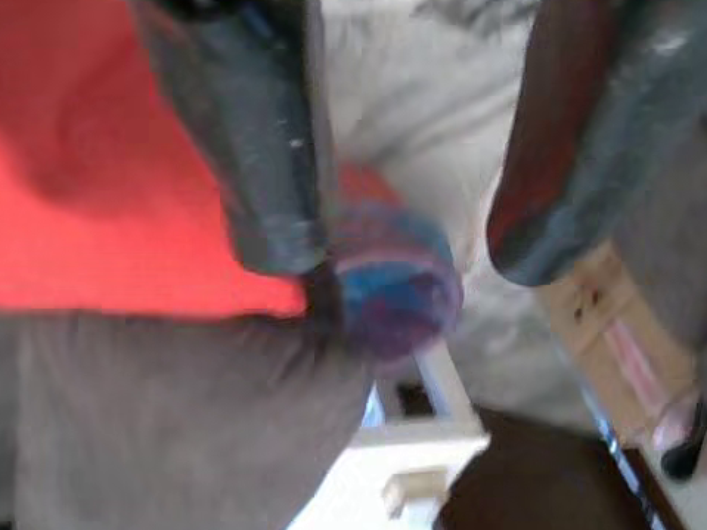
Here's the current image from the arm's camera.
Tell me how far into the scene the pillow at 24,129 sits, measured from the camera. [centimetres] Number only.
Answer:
32.1
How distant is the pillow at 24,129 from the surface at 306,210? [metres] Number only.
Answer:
0.308
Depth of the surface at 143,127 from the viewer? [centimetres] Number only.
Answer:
36.6
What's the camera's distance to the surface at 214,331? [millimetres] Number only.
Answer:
409
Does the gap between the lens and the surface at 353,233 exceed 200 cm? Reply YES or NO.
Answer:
NO.
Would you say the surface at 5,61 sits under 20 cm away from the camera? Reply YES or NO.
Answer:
NO.
